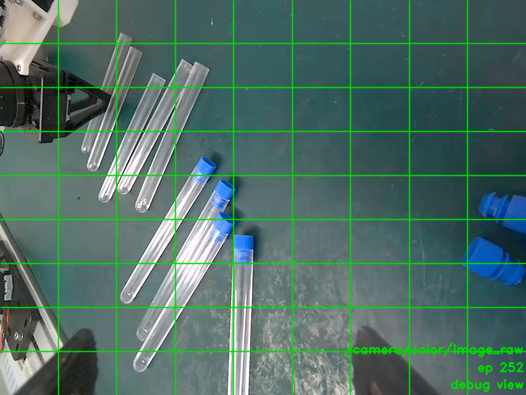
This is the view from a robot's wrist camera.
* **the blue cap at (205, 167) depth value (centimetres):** 26
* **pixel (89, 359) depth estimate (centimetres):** 9
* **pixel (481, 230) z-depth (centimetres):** 18
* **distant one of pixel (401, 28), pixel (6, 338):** pixel (6, 338)
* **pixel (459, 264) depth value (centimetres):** 18
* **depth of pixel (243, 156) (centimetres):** 26
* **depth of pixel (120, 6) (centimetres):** 38
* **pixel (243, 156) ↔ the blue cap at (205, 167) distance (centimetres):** 4
